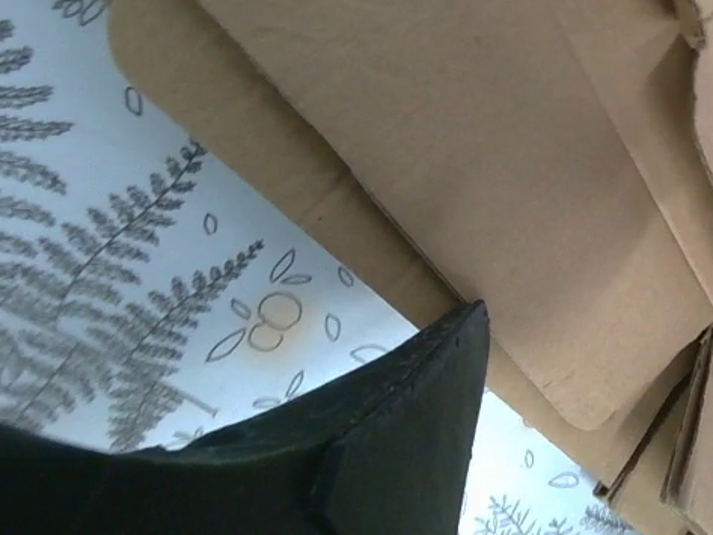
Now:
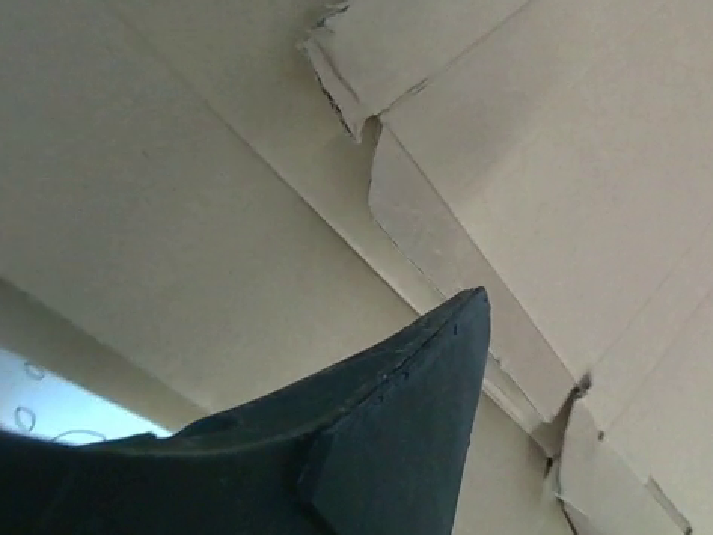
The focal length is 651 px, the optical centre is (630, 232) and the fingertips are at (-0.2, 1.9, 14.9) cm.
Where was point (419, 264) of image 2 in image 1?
out of view
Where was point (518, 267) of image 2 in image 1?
out of view
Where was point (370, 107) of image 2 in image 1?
[698, 12]
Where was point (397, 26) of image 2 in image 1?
out of view
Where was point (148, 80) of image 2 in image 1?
out of view
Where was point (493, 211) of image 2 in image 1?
out of view
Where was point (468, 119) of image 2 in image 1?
out of view
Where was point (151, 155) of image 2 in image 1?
[482, 44]
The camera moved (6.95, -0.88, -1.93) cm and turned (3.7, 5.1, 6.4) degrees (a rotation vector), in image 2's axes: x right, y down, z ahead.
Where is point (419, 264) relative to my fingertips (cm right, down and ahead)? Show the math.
In image 1: out of view, so can't triangulate
Estimated depth ≈ 20.0 cm
Right of the camera = (x - centre x) × depth / focal length = (419 - 630) × 20.0 / 651 = -6.5 cm
Down from the camera = (y - centre y) × depth / focal length = (264 - 232) × 20.0 / 651 = 1.0 cm
Offset = (right, down, depth) - fingertips = (-6.5, 1.0, 20.0) - (-0.2, 1.9, 14.9) = (-6.3, -0.9, 5.1) cm
Between the fingers? no
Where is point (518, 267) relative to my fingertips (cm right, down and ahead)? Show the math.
In image 1: out of view, so can't triangulate
Estimated depth ≈ 22.6 cm
Right of the camera = (x - centre x) × depth / focal length = (518 - 630) × 22.6 / 651 = -3.9 cm
Down from the camera = (y - centre y) × depth / focal length = (267 - 232) × 22.6 / 651 = 1.2 cm
Offset = (right, down, depth) - fingertips = (-3.9, 1.2, 22.6) - (-0.2, 1.9, 14.9) = (-3.7, -0.7, 7.7) cm
Between the fingers? no
